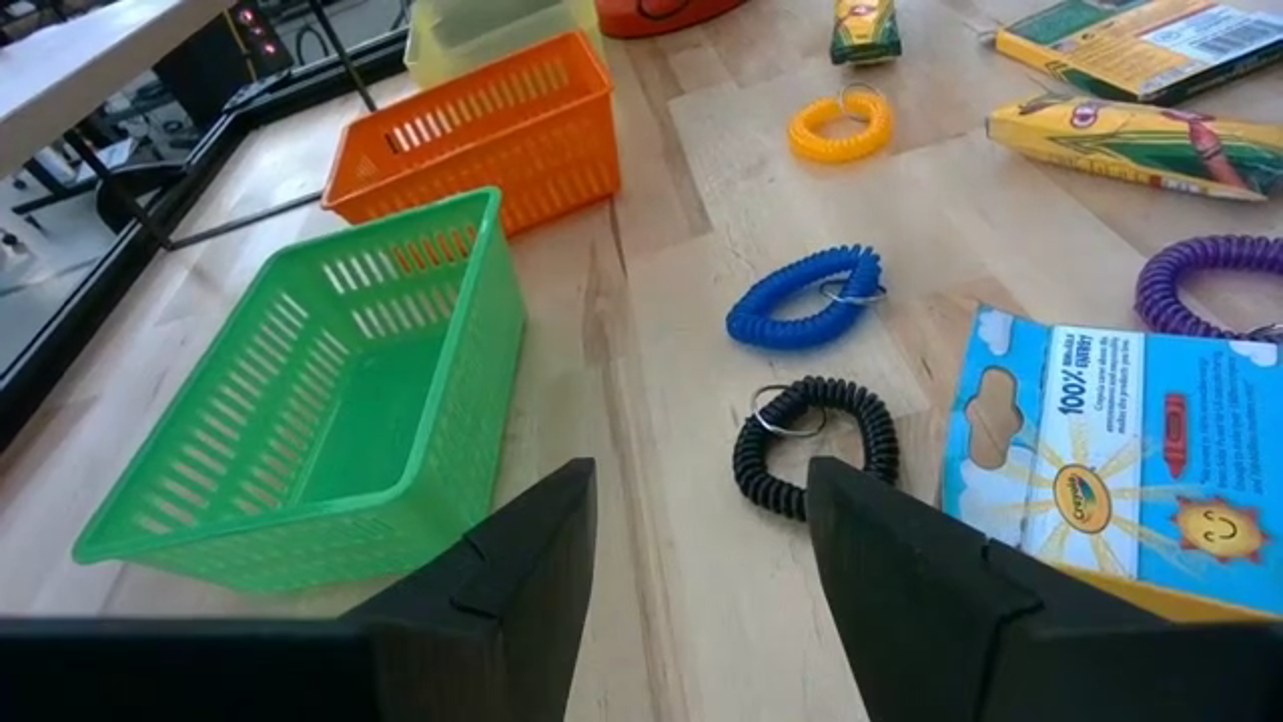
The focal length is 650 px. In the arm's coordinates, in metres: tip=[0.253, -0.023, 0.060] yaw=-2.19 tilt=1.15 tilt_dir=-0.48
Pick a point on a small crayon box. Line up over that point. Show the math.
Small crayon box: pixel (1187, 151)
Spot straight below the gripper: (780, 656)
Error right in the image: about 0.160 m
Error up in the image: about 0.140 m
Image right, in the arm's axes = (cos(yaw), sin(yaw)) = (cos(-2.19), sin(-2.19)) = (-0.580, -0.814)
Image up, in the arm's axes = (-sin(yaw), cos(yaw)) = (0.814, -0.580)
Move = error right * image right + error up * image up = 0.160 * (-0.580, -0.814) + 0.140 * (0.814, -0.580) = (0.021, -0.211) m
Goal = tip + move = (0.253, -0.023) + (0.021, -0.211) = (0.274, -0.234) m
Distance to move = sqrt(0.021^2 + (-0.211)^2) = 0.212 m
Lined up before moving (within 0.02 m)? 0.212 >= 0.02, so no
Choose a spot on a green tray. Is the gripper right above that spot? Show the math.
Green tray: pixel (309, 478)
Spot straight below the gripper: (780, 656)
Error right in the image: about -0.175 m
Error up in the image: about 0.085 m
Image right, in the arm's axes = (cos(yaw), sin(yaw)) = (cos(-2.19), sin(-2.19)) = (-0.580, -0.814)
Image up, in the arm's axes = (-sin(yaw), cos(yaw)) = (0.814, -0.580)
Move = error right * image right + error up * image up = -0.175 * (-0.580, -0.814) + 0.085 * (0.814, -0.580) = (0.171, 0.093) m
Goal = tip + move = (0.253, -0.023) + (0.171, 0.093) = (0.424, 0.070) m
Distance to move = sqrt(0.171^2 + 0.093^2) = 0.195 m
Lined up (within 0.02 m)? 0.195 >= 0.02, so no
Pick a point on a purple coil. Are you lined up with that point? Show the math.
Purple coil: pixel (1209, 251)
Spot straight below the gripper: (780, 656)
Error right in the image: about 0.152 m
Error up in the image: about 0.104 m
Image right, in the arm's axes = (cos(yaw), sin(yaw)) = (cos(-2.19), sin(-2.19)) = (-0.580, -0.814)
Image up, in the arm's axes = (-sin(yaw), cos(yaw)) = (0.814, -0.580)
Move = error right * image right + error up * image up = 0.152 * (-0.580, -0.814) + 0.104 * (0.814, -0.580) = (-0.004, -0.184) m
Goal = tip + move = (0.253, -0.023) + (-0.004, -0.184) = (0.249, -0.207) m
Distance to move = sqrt((-0.004)^2 + (-0.184)^2) = 0.184 m
Lined up (within 0.02 m)? 0.184 >= 0.02, so no
